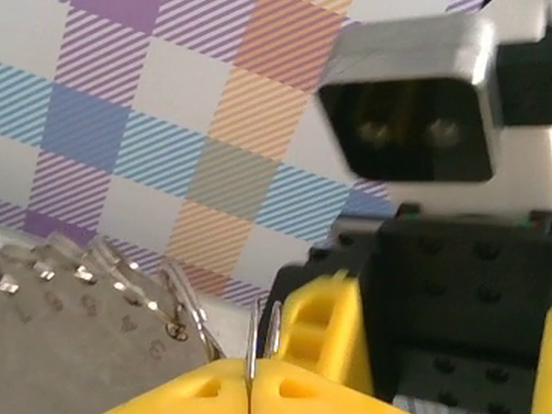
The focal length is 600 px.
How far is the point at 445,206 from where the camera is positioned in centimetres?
19.5

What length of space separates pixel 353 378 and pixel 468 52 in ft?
0.31

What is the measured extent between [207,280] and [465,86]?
2.127 ft

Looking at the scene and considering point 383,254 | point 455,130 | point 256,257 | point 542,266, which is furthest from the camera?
point 256,257

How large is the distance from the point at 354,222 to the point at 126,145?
1.660 ft

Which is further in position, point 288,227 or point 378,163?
point 288,227

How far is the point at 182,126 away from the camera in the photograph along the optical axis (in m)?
0.65

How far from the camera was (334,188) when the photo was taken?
682mm

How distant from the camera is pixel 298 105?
63.0 centimetres

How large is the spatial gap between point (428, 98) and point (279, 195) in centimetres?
54.9

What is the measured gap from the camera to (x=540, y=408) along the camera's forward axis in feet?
0.44

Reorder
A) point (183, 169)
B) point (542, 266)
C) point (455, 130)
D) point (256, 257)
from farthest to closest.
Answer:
point (256, 257), point (183, 169), point (542, 266), point (455, 130)

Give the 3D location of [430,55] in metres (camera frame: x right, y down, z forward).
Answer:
(0.036, -0.036, 0.138)

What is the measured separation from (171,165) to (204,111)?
0.262ft

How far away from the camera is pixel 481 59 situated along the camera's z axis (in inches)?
5.30

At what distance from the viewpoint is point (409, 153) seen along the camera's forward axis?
0.521ft

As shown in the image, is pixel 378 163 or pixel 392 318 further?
pixel 392 318

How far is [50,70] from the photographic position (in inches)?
24.32

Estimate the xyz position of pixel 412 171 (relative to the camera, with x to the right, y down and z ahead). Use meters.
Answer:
(0.037, -0.010, 0.164)

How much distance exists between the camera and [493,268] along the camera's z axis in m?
0.17

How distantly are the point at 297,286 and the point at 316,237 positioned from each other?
0.54 meters

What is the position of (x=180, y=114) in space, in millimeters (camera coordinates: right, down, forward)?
(-104, -102, 640)

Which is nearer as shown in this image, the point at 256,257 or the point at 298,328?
the point at 298,328
